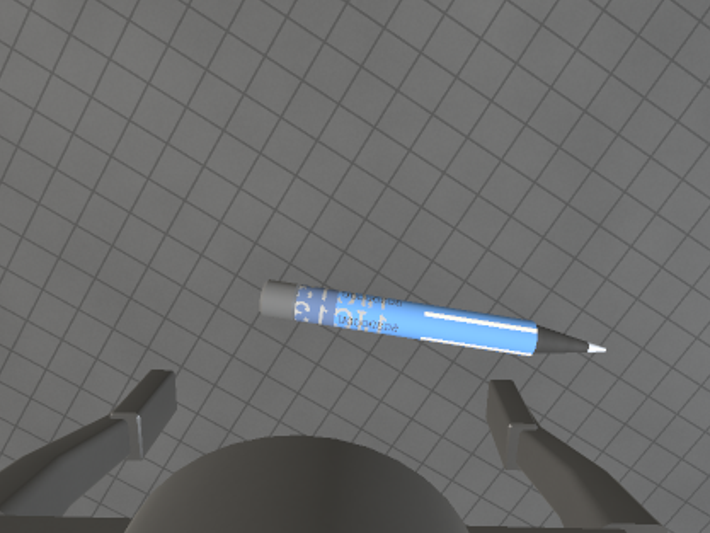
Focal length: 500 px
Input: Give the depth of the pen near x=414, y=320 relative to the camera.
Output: 14.0cm
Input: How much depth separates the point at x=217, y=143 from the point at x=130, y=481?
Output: 3.1cm
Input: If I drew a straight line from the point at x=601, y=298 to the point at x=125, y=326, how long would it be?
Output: 14.3cm
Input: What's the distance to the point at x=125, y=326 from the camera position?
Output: 15.7cm
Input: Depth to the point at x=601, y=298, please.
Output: 14.6cm
